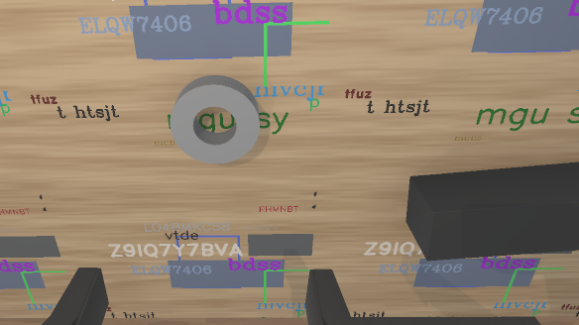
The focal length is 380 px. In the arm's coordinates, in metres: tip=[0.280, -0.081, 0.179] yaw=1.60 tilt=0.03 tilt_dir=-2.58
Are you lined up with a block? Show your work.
Block: pixel (518, 211)
Going straight down, the gripper lands at: (227, 97)
Gap right in the image ≈ 0.211 m
Gap up in the image ≈ -0.075 m
Image right, in the arm's axes = (cos(yaw), sin(yaw)) = (cos(1.60), sin(1.60)) = (-0.029, 1.000)
Image up, in the arm's axes = (-sin(yaw), cos(yaw)) = (-1.000, -0.029)
Move = gap right × image right + gap up × image up = 0.211 × (-0.029, 1.000) + (-0.075) × (-1.000, -0.029) = (0.069, 0.213) m
Goal = tip + move = (0.280, -0.081) + (0.069, 0.213) = (0.349, 0.132) m
Length of the move = √(0.069² + 0.213²) = 0.224 m
Lined up (within 0.02 m)? 0.224 ≥ 0.02, so no
